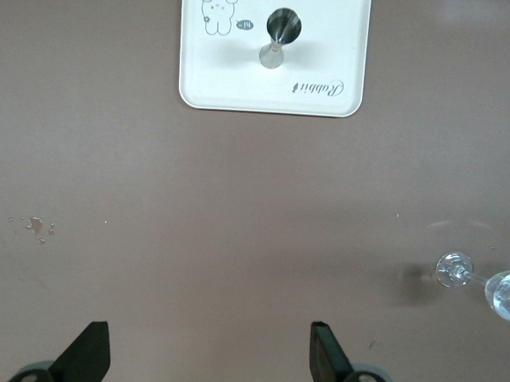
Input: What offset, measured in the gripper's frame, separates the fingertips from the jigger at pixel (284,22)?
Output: Right 8.1 cm, up 29.3 cm and forward 31.5 cm
